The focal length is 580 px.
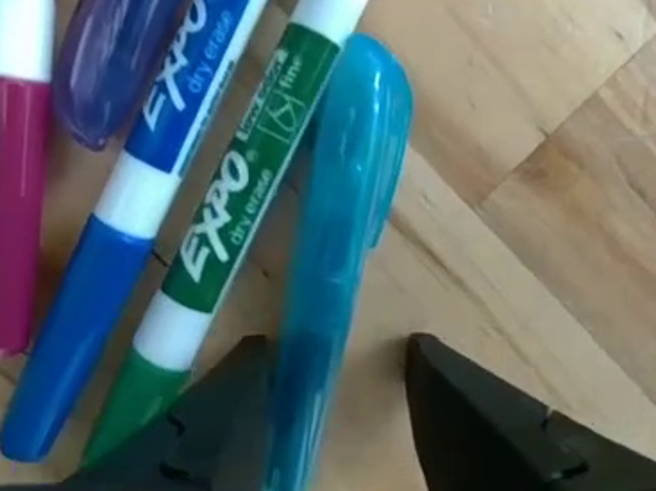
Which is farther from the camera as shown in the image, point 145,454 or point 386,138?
point 386,138

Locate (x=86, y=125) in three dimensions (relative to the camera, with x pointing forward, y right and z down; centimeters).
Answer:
(7.9, -3.4, -1.7)

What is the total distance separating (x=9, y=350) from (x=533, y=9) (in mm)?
93

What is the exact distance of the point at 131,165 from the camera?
8.0 cm

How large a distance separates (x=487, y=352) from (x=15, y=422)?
7.7cm

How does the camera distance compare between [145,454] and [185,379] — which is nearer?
[145,454]

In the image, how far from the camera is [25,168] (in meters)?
0.08

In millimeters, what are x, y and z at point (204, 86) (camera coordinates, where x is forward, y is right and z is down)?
(79, -17, -22)

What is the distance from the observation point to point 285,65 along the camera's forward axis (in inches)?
3.20

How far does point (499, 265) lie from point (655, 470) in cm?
4.0

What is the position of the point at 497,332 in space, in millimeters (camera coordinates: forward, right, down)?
(98, 28, 15)

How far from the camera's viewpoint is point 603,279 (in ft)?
0.32

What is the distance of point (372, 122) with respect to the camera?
8.2cm

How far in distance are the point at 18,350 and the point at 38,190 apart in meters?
0.03

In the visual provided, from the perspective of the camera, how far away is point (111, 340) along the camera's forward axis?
9.5 centimetres

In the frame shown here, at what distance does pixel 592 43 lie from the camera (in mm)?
88

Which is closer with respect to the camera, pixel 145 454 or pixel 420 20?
pixel 145 454

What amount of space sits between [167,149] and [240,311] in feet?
0.10

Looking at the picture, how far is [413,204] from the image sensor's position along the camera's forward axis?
0.09 m

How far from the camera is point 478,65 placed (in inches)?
3.44

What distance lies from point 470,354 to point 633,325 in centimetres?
2.8
